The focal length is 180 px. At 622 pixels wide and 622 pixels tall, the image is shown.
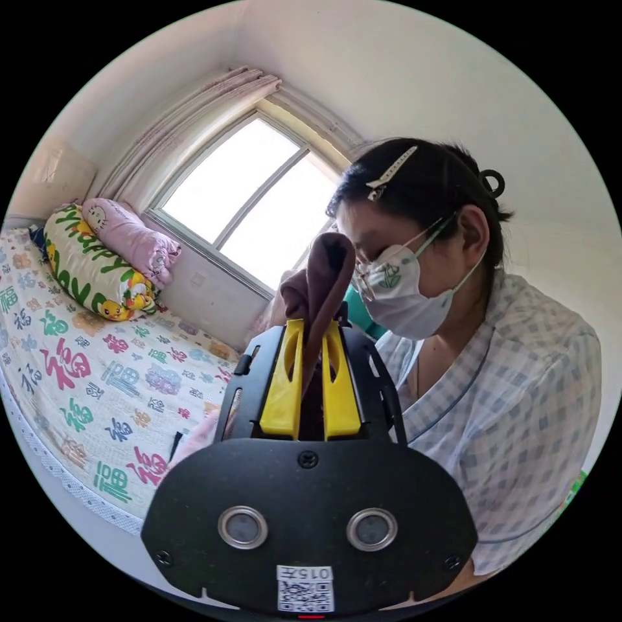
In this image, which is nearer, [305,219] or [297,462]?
[297,462]

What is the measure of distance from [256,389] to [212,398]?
0.735 m

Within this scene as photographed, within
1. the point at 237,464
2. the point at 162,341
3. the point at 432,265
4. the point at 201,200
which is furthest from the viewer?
the point at 201,200

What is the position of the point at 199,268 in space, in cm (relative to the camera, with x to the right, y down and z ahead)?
(-71.4, -30.7, 100.1)

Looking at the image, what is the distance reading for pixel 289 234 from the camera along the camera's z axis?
1.339 m

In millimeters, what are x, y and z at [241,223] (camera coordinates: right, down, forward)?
(-522, -693, 1185)

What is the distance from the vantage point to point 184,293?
100.8 centimetres

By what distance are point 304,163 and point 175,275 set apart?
4.352 feet

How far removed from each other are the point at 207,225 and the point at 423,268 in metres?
1.439

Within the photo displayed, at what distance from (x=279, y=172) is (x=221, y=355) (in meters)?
1.399

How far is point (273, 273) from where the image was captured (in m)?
1.375

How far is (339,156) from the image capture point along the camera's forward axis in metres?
1.208

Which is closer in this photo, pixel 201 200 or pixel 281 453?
pixel 281 453

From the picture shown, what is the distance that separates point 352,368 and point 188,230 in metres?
1.463

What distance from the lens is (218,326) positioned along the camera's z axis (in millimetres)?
1149

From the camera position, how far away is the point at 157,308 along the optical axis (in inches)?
34.66

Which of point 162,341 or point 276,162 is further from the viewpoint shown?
point 276,162

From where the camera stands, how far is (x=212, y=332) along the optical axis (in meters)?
1.142

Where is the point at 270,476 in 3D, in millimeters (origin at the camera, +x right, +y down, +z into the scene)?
(-12, 47, 40)

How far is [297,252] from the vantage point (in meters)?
1.399

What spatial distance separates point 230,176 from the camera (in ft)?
3.446

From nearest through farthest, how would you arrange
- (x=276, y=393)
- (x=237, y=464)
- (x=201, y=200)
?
(x=237, y=464) → (x=276, y=393) → (x=201, y=200)
